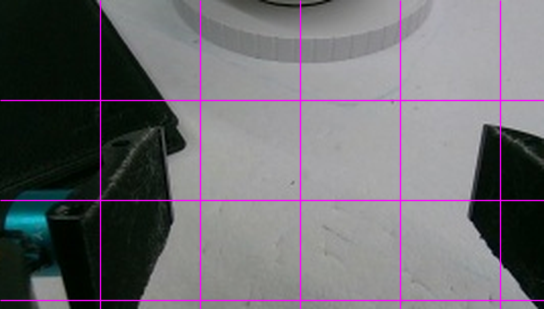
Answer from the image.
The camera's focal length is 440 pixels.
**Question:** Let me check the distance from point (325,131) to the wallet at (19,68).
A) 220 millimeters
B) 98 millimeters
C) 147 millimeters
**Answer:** C) 147 millimeters

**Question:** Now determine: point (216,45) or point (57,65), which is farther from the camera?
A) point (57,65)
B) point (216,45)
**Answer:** B) point (216,45)

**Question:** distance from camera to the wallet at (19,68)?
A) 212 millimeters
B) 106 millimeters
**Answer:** A) 212 millimeters

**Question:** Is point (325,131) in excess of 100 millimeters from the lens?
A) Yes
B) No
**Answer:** A) Yes

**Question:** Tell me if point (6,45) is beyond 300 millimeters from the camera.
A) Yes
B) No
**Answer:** B) No

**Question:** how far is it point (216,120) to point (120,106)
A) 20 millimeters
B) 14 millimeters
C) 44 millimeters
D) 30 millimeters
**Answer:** C) 44 millimeters

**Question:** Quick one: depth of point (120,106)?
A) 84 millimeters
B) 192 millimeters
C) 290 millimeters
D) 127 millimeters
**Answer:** B) 192 millimeters

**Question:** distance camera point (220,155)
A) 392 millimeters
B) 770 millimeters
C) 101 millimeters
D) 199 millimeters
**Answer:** D) 199 millimeters

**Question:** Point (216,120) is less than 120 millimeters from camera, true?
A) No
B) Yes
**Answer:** A) No

